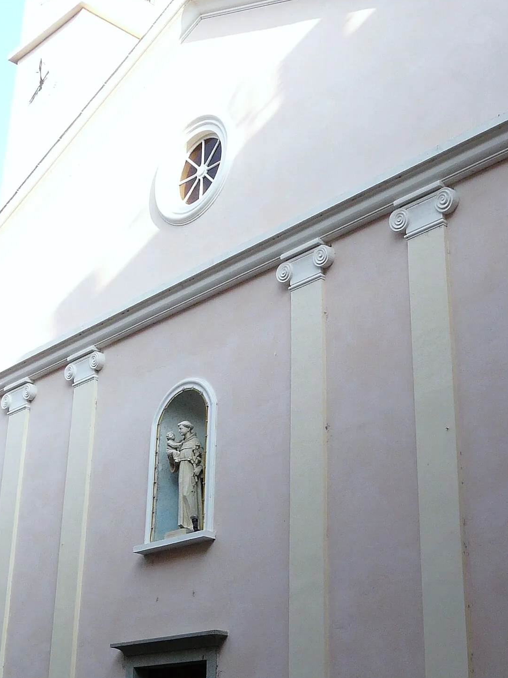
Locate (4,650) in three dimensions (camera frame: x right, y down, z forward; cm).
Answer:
(-280, 350, 1168)

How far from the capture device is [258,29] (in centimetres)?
1133

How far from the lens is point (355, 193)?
9.15 metres

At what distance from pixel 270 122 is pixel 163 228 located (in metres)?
1.84

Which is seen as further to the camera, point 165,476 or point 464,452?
point 165,476

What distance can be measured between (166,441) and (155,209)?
9.34ft

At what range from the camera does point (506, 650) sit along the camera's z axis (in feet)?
22.7

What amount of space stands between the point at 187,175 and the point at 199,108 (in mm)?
755

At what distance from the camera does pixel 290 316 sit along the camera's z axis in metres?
9.65

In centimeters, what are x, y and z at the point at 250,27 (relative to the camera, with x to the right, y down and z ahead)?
(-3, -336, 1146)

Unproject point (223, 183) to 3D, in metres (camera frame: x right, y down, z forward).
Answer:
(-0.32, -1.62, 11.05)

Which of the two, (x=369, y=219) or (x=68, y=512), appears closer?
(x=369, y=219)

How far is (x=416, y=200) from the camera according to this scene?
8740 millimetres

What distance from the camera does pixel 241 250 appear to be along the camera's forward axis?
10252 millimetres

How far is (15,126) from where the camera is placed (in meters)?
16.2

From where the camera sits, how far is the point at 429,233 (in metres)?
8.55

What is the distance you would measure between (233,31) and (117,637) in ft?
21.6

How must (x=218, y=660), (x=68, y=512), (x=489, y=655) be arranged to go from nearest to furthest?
1. (x=489, y=655)
2. (x=218, y=660)
3. (x=68, y=512)

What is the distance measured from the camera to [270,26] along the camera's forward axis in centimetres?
1120

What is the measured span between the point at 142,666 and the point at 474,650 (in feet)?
12.8

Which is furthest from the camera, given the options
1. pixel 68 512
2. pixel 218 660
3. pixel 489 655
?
pixel 68 512

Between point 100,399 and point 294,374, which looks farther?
point 100,399

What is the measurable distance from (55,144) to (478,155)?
277 inches
